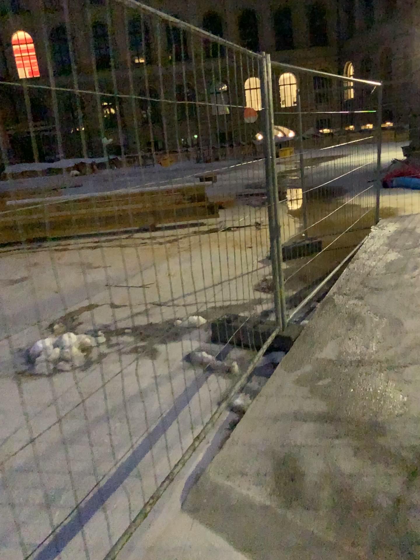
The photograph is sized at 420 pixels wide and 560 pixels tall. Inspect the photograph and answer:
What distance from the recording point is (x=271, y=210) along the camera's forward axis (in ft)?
7.63

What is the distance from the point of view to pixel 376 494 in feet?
6.14

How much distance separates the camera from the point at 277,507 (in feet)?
6.16

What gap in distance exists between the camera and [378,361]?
9.34 feet

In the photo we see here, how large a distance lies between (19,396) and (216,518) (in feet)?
3.44

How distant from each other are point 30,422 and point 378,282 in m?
2.96

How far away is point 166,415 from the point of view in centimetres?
211

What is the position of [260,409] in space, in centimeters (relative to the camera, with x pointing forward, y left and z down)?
(254, -28, 74)

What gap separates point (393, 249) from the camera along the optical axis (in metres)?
4.76

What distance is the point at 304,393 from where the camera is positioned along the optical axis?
2.62 m

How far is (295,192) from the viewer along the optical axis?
11.0ft

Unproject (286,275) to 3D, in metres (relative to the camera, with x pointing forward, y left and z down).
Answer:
(3.41, -0.57, 0.01)

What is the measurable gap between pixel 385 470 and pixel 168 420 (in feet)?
3.15

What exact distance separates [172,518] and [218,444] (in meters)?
0.47

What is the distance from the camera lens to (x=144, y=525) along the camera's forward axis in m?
1.84

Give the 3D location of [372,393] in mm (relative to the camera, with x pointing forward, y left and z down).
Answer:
(2541, -890, 655)

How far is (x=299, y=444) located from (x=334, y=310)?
165 cm
